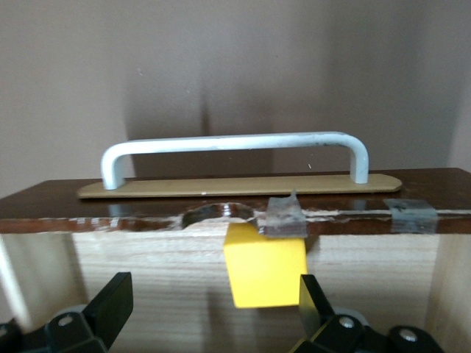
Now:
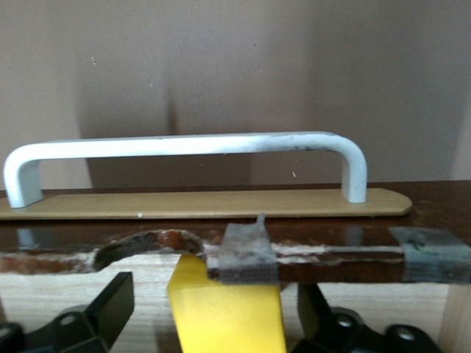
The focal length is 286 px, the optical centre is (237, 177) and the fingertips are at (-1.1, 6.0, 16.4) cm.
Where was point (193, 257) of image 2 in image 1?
[242, 223]
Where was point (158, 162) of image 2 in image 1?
[192, 157]
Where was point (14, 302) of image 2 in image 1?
[90, 267]
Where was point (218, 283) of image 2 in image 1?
[262, 239]
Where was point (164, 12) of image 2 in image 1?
[200, 30]
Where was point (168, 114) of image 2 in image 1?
[202, 115]
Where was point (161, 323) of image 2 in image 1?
[205, 284]
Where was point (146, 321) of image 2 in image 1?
[194, 283]
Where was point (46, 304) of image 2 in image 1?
[115, 269]
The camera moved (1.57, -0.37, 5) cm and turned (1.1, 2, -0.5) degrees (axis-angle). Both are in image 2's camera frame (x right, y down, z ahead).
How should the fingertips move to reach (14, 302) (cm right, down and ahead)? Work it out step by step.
In image 1: (90, 267)
Lens distortion: small
With the camera's turn undone = (90, 267) rotated by (-1.1, -2, 0.5) degrees = (75, 273)
Parallax in x = 75 - 14 = 61 px
Pixels from centre = 75 - 237 = -162 px
Depth = (focal length × move right - pixels from centre × move ahead) / parallax = (286 × 1.57 - (-162) × 5) / 61 = (449.02 - (-810)) / 61 = 1259.02 / 61 = 20.6 cm
Right of the camera ≈ -16.2 cm
Down from the camera ≈ 9.2 cm
Offset = (right, down, depth) - fingertips = (-16.2, 9.2, 20.6) - (-1.1, 6.0, 16.4) = (-15.1, 3.2, 4.2) cm
Would closing now pinch that exact spot? no
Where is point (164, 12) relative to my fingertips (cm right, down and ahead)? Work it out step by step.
In image 1: (200, 30)
Lens distortion: small
With the camera's turn undone = (200, 30) rotated by (-1.1, -2, 0.5) degrees = (191, 36)
Parallax in x = 191 - 164 = 27 px
Pixels from centre = 191 - 237 = -46 px
Depth = (focal length × move right - pixels from centre × move ahead) / parallax = (286 × 1.57 - (-46) × 5) / 27 = (449.02 - (-230)) / 27 = 679.02 / 27 = 25.1 cm
Right of the camera ≈ -6.5 cm
Down from the camera ≈ -14.7 cm
Offset = (right, down, depth) - fingertips = (-6.5, -14.7, 25.1) - (-1.1, 6.0, 16.4) = (-5.4, -20.7, 8.7) cm
Would closing now pinch that exact spot? no
